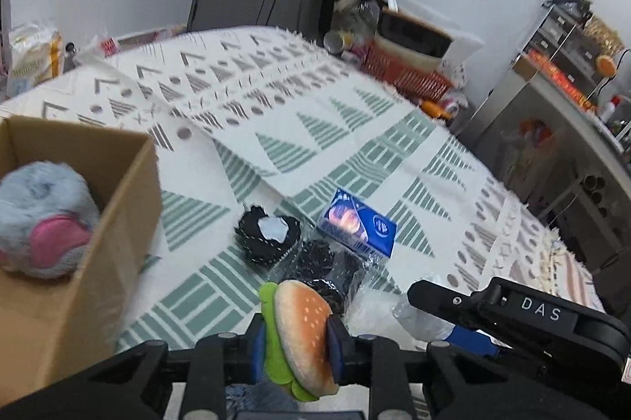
Operator: Width of the blue tissue pack greater than 5 in? Answer yes or no.
Robot: no
Operator: Which is closer: the plush hamburger toy, the blue tissue pack?
Robot: plush hamburger toy
